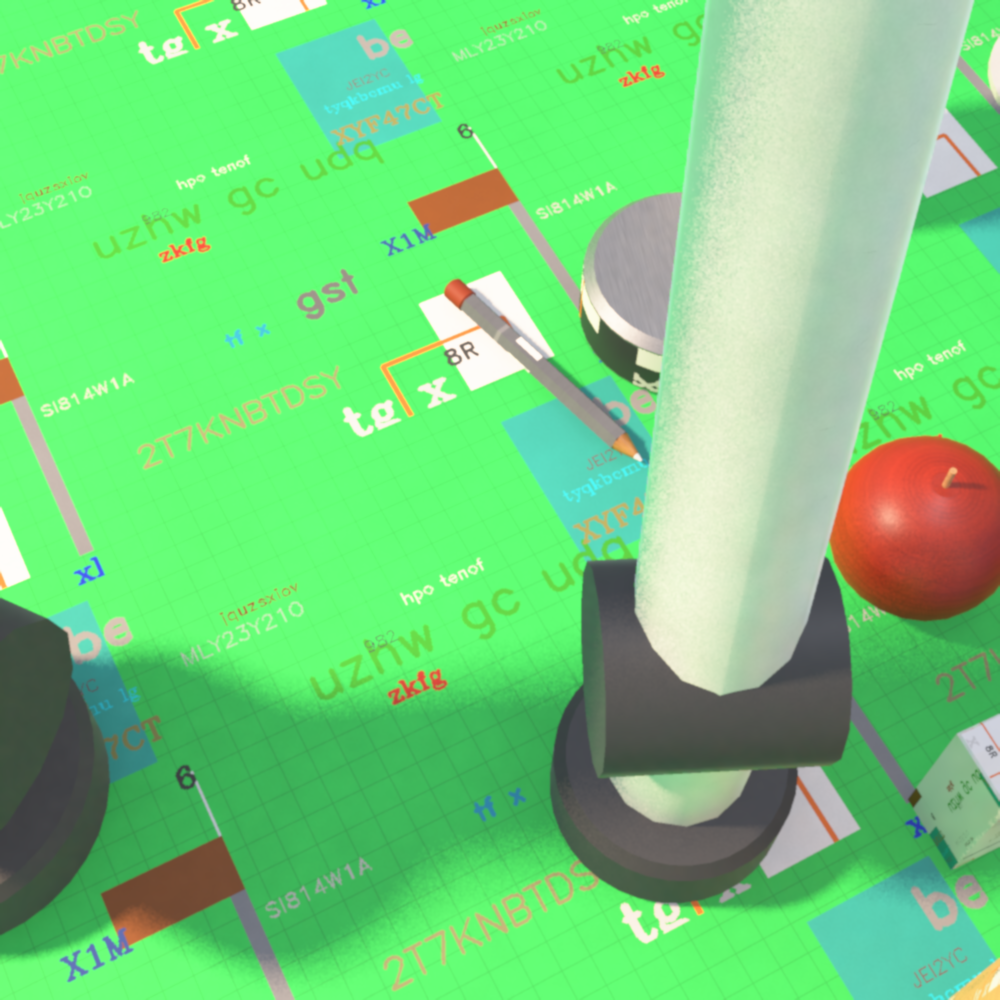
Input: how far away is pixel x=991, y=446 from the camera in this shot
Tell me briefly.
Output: I'd estimate 642mm.
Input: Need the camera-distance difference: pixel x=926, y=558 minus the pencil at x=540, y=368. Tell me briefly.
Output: Something like -90mm.
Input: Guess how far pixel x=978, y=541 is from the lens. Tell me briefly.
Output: Estimated at 555mm.
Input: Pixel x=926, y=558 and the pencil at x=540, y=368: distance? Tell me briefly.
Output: That's roughly 177mm.
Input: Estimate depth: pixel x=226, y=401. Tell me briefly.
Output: Somewhere near 645mm.
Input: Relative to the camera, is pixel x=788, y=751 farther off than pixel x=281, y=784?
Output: no
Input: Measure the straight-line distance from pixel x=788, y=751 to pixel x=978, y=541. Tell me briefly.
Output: 147mm or so.
